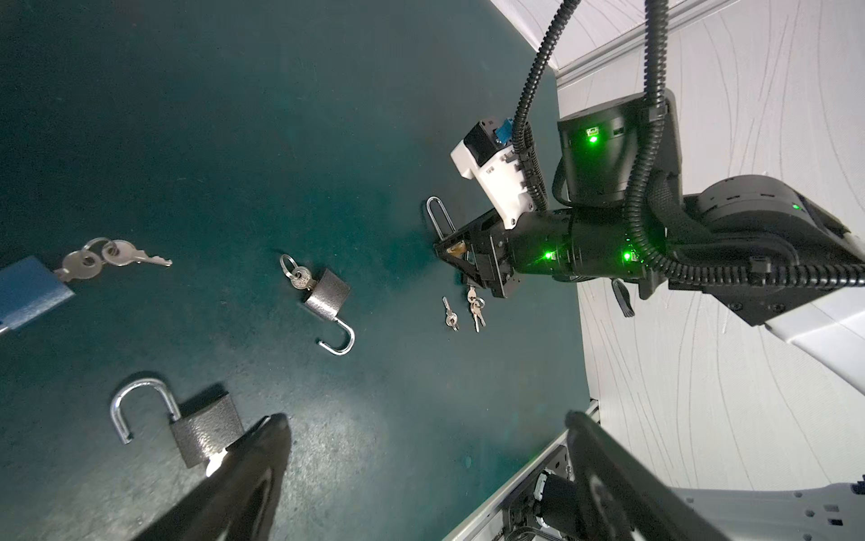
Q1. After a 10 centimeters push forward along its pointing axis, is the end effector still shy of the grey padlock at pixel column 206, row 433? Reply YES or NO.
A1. NO

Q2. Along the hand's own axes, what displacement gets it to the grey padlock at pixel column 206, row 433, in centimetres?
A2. 13.3 centimeters left; 8.4 centimeters down; 6.1 centimeters forward

